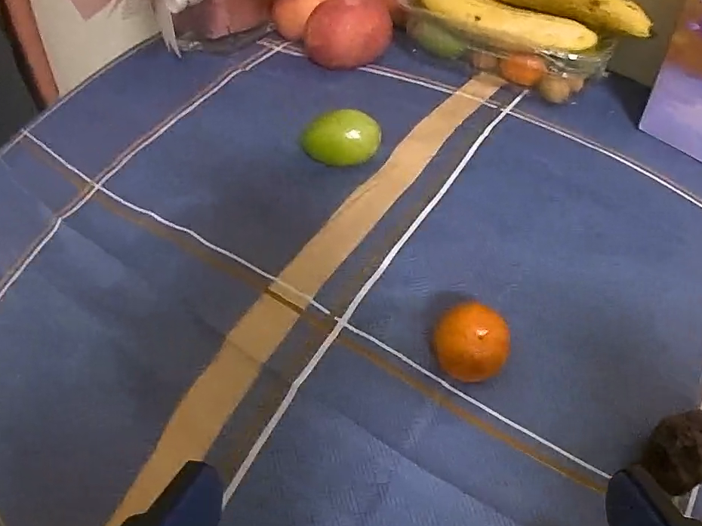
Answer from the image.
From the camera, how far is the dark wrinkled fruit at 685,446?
Approximately 17.3cm.
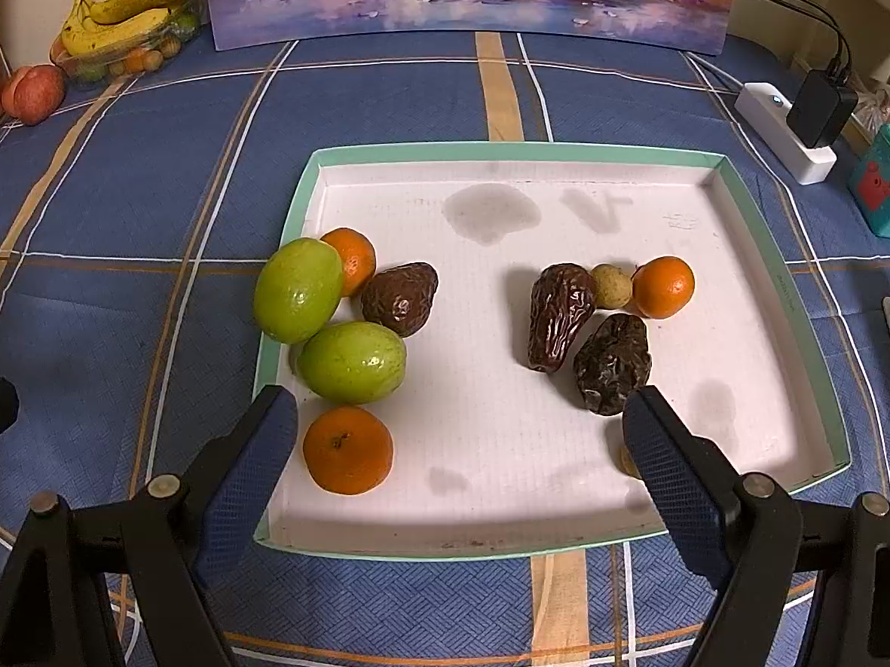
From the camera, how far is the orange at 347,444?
Approximately 17.2cm.
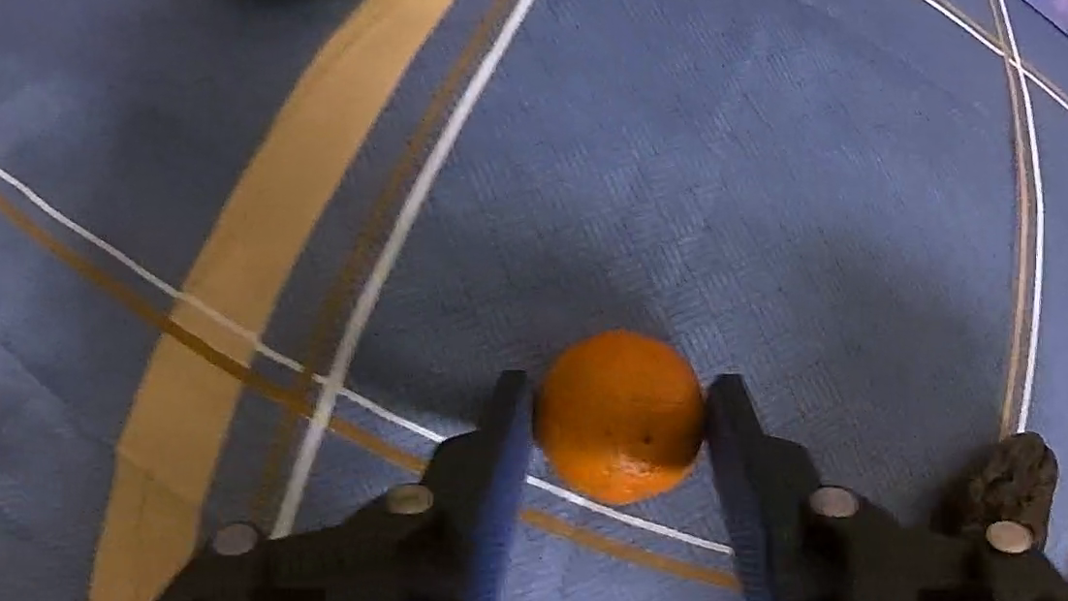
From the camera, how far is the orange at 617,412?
Approximately 10.8cm.
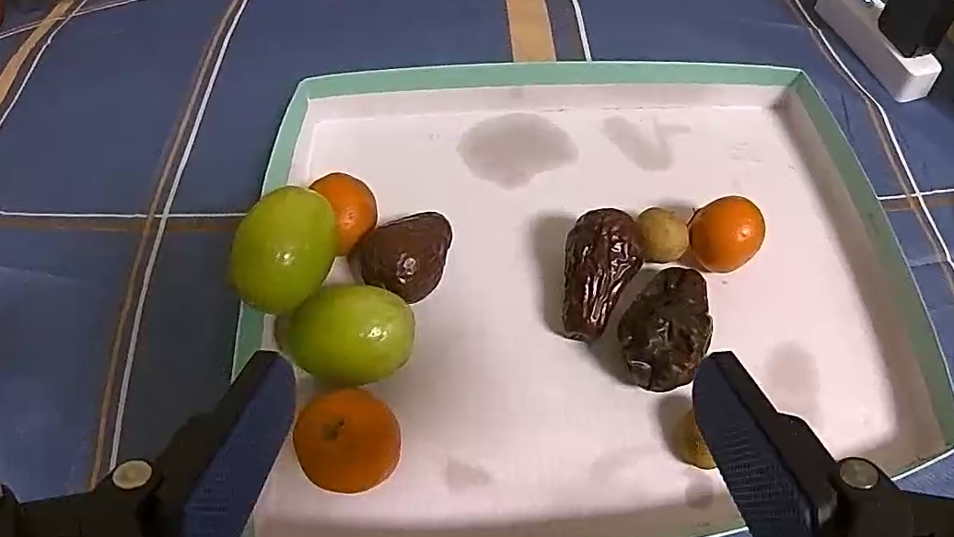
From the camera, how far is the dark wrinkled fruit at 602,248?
Approximately 21.9cm.
